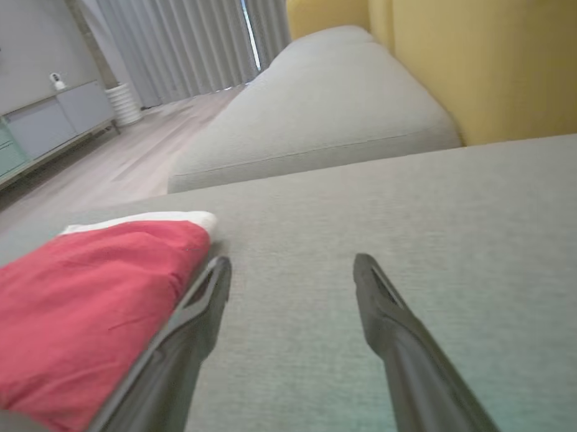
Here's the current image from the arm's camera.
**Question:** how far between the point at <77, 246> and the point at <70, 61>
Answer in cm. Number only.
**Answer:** 349.9

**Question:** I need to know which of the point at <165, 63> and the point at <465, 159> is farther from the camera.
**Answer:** point at <165, 63>

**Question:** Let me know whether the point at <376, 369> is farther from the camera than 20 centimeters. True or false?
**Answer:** False

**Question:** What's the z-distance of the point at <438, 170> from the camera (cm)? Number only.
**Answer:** 28.5

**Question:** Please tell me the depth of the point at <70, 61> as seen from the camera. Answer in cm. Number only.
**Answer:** 282.9

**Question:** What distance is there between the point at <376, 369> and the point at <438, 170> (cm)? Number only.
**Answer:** 20.8

